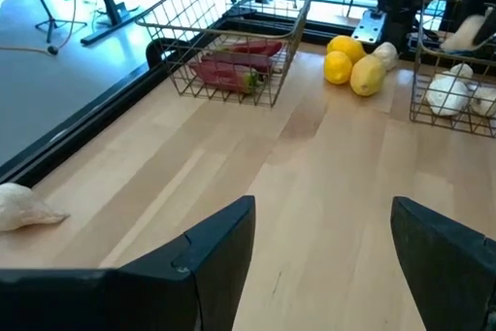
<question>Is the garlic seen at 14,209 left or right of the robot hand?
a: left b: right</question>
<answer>a: left</answer>
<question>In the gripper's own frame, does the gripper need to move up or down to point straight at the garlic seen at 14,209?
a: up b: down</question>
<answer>b: down</answer>
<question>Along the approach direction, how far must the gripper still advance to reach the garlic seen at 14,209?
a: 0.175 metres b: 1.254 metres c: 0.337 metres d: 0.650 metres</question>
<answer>a: 0.175 metres</answer>
